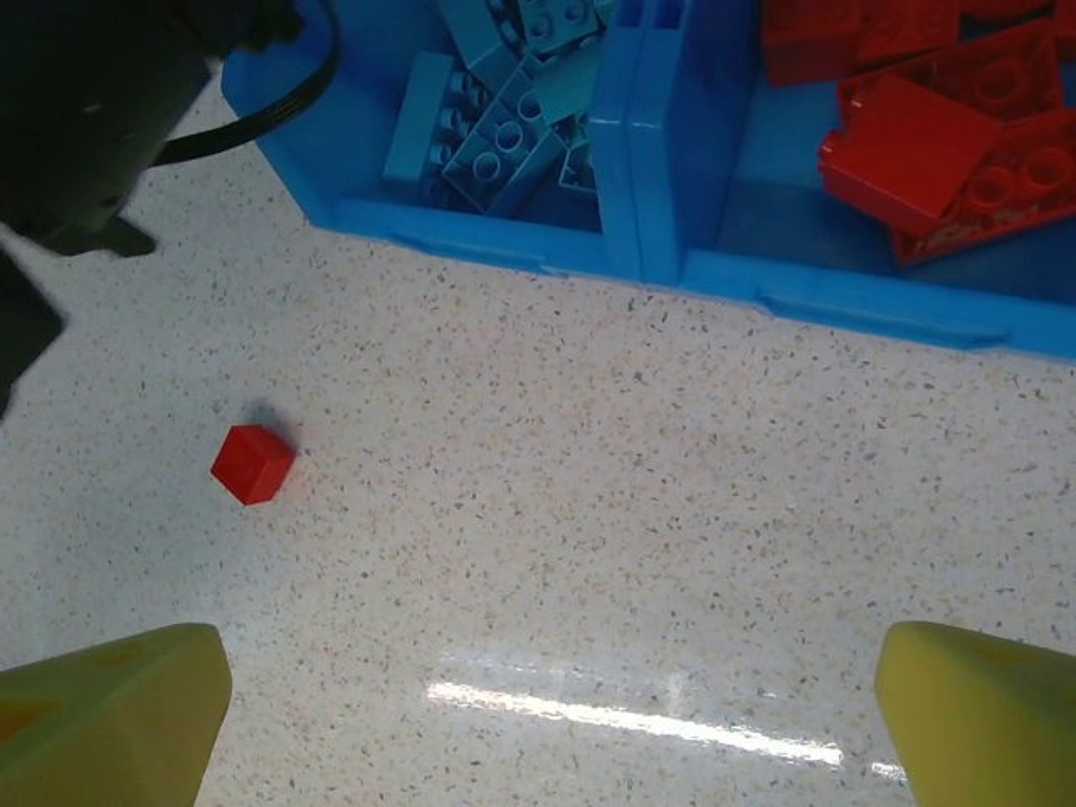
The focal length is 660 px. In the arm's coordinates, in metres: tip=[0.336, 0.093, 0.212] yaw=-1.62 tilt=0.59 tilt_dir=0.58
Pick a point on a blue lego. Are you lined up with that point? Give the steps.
Blue lego: at (488, 41)
Spot straight below the gripper: (719, 492)
Offset right in the image ~ -0.088 m
Offset up in the image ~ 0.192 m
Image right, in the arm's axes = (cos(yaw), sin(yaw)) = (cos(-1.62), sin(-1.62)) = (-0.049, -0.999)
Image up, in the arm's axes = (-sin(yaw), cos(yaw)) = (0.999, -0.049)
Move = offset right * image right + offset up * image up = -0.088 * (-0.049, -0.999) + 0.192 * (0.999, -0.049) = (0.196, 0.079) m
New position = tip + move = (0.336, 0.093) + (0.196, 0.079) = (0.532, 0.172) m
Distance to move = sqrt(0.196**2 + 0.079**2) = 0.211 m
Lined up (within 0.02 m)? 0.211 >= 0.02, so no
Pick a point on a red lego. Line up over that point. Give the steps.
Red lego: at (253, 466)
Spot straight below the gripper: (719, 492)
Offset right in the image ~ -0.237 m
Offset up in the image ~ 0.007 m
Image right, in the arm's axes = (cos(yaw), sin(yaw)) = (cos(-1.62), sin(-1.62)) = (-0.049, -0.999)
Image up, in the arm's axes = (-sin(yaw), cos(yaw)) = (0.999, -0.049)
Move = offset right * image right + offset up * image up = -0.237 * (-0.049, -0.999) + 0.007 * (0.999, -0.049) = (0.019, 0.236) m
New position = tip + move = (0.336, 0.093) + (0.019, 0.236) = (0.355, 0.329) m
Distance to move = sqrt(0.019**2 + 0.236**2) = 0.237 m
Lined up to begin with (within 0.02 m)? 0.237 >= 0.02, so no
